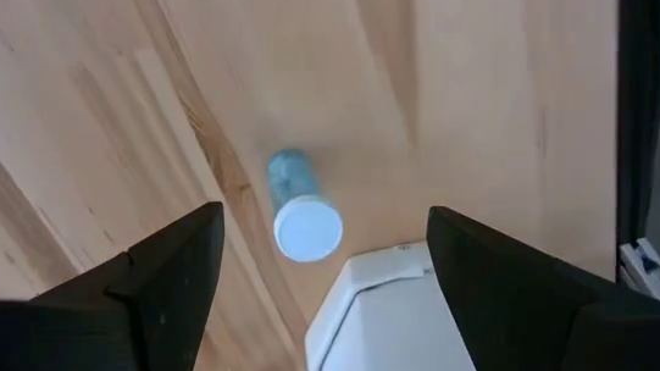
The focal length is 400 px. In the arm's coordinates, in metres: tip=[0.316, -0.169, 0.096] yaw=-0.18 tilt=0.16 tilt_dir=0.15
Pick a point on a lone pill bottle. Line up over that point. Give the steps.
Lone pill bottle: at (299, 205)
Going straight down, the gripper lands at: (286, 136)
Offset right in the picture ≈ -0.002 m
Offset up in the picture ≈ -0.014 m
Picture right, in the arm's axes = (cos(yaw), sin(yaw)) = (cos(-0.18), sin(-0.18)) = (0.984, -0.179)
Picture up, in the arm's axes = (-sin(yaw), cos(yaw)) = (0.179, 0.984)
Move = offset right × picture right + offset up × picture up = -0.002 × (0.984, -0.179) + (-0.014) × (0.179, 0.984) = (-0.004, -0.013) m
Goal = tip + move = (0.316, -0.169) + (-0.004, -0.013) = (0.312, -0.182) m
Distance to move = √((-0.004)² + (-0.013)²) = 0.014 m
Lined up already (within 0.02 m)? 0.014 < 0.02, so yes
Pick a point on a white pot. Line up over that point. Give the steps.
White pot: at (390, 313)
Going straight down, the gripper lands at: (286, 136)
Offset right in the picture ≈ 0.051 m
Offset up in the picture ≈ -0.089 m
Picture right, in the arm's axes = (cos(yaw), sin(yaw)) = (cos(-0.18), sin(-0.18)) = (0.984, -0.179)
Picture up, in the arm's axes = (-sin(yaw), cos(yaw)) = (0.179, 0.984)
Move = offset right × picture right + offset up × picture up = 0.051 × (0.984, -0.179) + (-0.089) × (0.179, 0.984) = (0.034, -0.097) m
Goal = tip + move = (0.316, -0.169) + (0.034, -0.097) = (0.350, -0.266) m
Distance to move = √(0.034² + (-0.097)²) = 0.103 m
Lined up already (within 0.02 m)? 0.103 ≥ 0.02, so no
